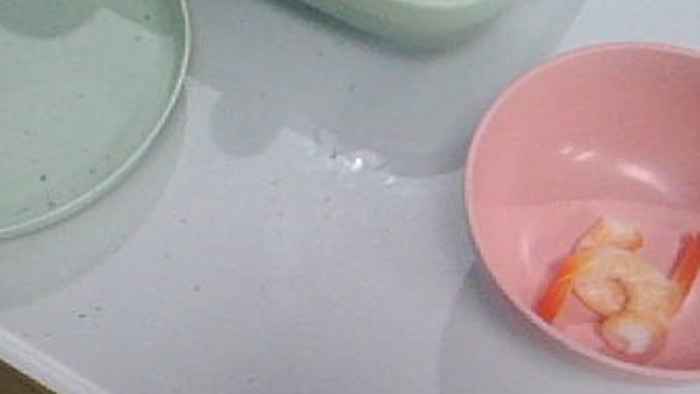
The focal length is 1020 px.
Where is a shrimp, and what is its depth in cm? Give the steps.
Position in the image: (636, 299)
Edge pixels: (572, 252), (680, 306)
Apparent size = √((680 − 572)² + (306 − 252)²) = 121 px
Physical size ≈ 4.4 cm
Depth = focal length × physical size ÷ apparent size = 1020 × 4.4 ÷ 121 = 37.1 cm
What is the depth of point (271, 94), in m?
0.45
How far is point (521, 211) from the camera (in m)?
0.41
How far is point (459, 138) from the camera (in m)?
0.45
